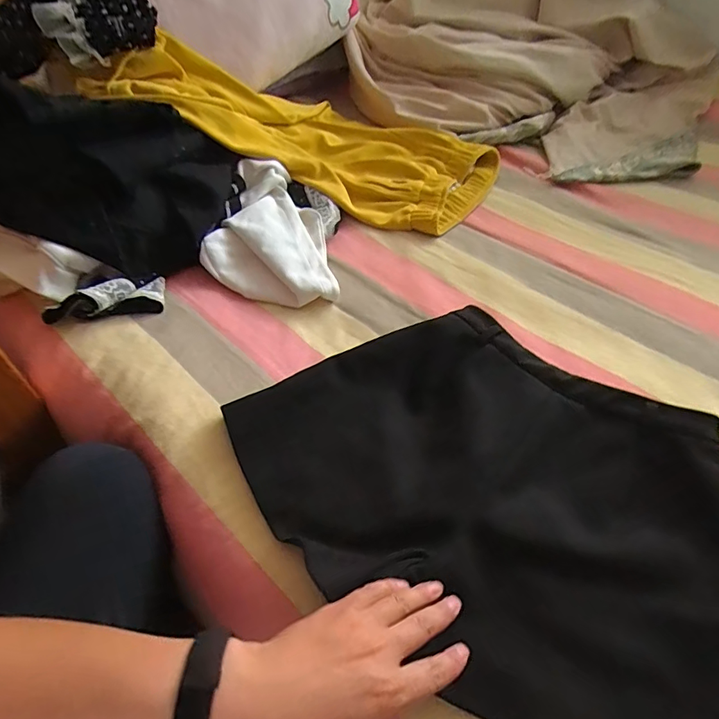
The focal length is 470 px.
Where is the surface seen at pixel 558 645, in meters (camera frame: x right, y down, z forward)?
(0.162, 0.232, 0.382)

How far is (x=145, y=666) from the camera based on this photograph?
28.1cm

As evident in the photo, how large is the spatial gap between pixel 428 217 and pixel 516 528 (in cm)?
52.5

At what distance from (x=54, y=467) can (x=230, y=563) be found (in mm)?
202

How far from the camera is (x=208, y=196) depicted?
0.72 m

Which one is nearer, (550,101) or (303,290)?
(303,290)

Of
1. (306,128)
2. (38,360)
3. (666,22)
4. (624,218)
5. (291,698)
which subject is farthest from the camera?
(666,22)

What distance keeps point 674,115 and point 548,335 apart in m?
0.76

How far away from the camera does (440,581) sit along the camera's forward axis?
403 millimetres

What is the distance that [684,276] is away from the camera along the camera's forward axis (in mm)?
733

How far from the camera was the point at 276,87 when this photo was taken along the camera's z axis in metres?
1.03

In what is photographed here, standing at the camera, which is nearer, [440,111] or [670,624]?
[670,624]

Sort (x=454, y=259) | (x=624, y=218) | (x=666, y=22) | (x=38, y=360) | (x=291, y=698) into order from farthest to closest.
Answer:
1. (x=666, y=22)
2. (x=624, y=218)
3. (x=454, y=259)
4. (x=38, y=360)
5. (x=291, y=698)

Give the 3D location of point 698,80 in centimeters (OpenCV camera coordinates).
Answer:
(74.7, -61.5, 103.9)

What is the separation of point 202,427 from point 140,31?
2.114ft

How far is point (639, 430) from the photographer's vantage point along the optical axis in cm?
52.5

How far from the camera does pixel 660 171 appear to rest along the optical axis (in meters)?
0.92

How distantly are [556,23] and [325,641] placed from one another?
1364mm

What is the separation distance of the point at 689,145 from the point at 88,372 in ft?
3.91

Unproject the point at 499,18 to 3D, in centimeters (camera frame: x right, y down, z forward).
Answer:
(30.7, -74.5, 103.1)

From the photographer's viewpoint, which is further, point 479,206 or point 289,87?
point 289,87

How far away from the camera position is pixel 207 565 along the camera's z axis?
451 millimetres

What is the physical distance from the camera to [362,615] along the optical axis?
0.34 meters
